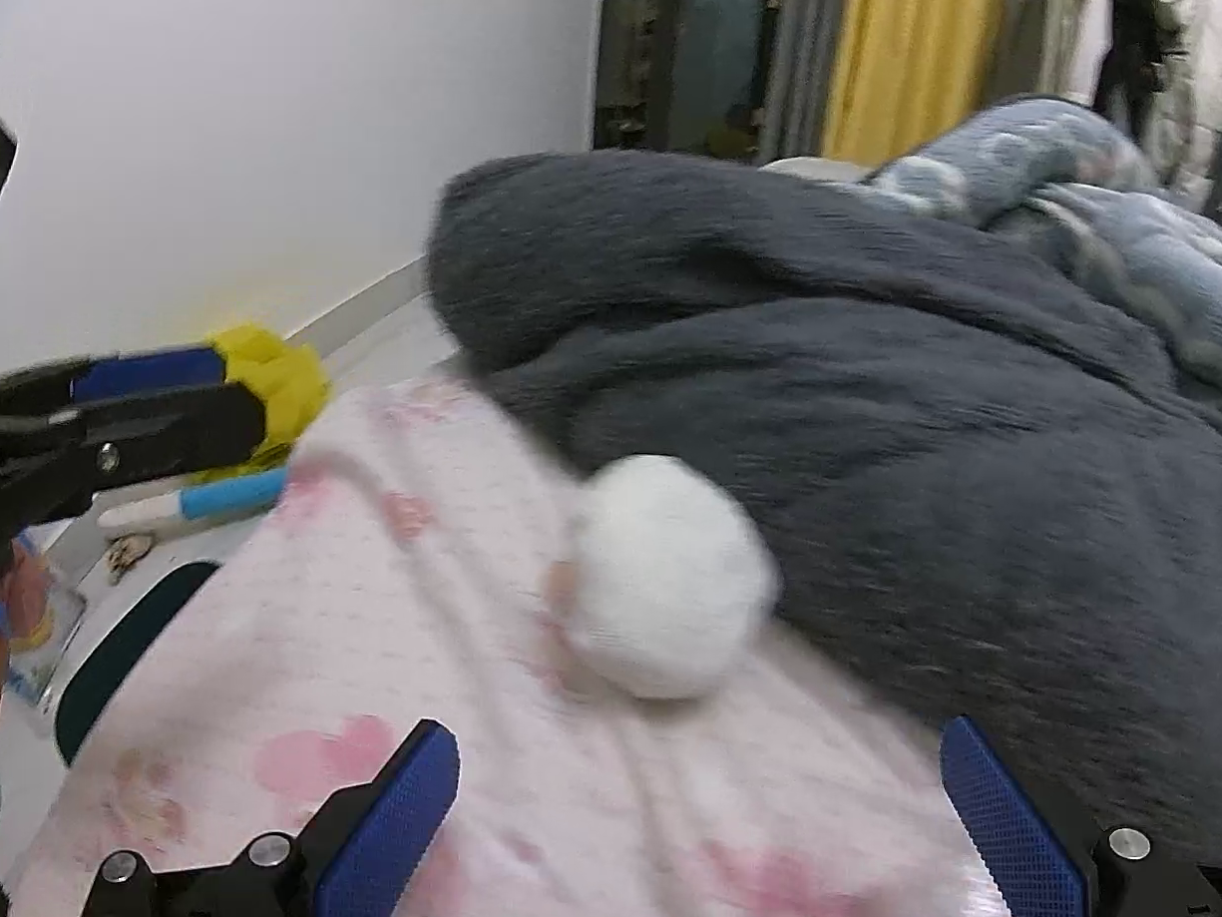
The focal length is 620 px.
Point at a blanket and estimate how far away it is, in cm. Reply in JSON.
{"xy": [1049, 470], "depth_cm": 16.8}
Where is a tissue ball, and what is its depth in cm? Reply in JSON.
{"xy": [665, 575], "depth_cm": 15.5}
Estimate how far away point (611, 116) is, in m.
1.916
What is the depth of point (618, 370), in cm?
22.0
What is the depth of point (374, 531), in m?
0.207
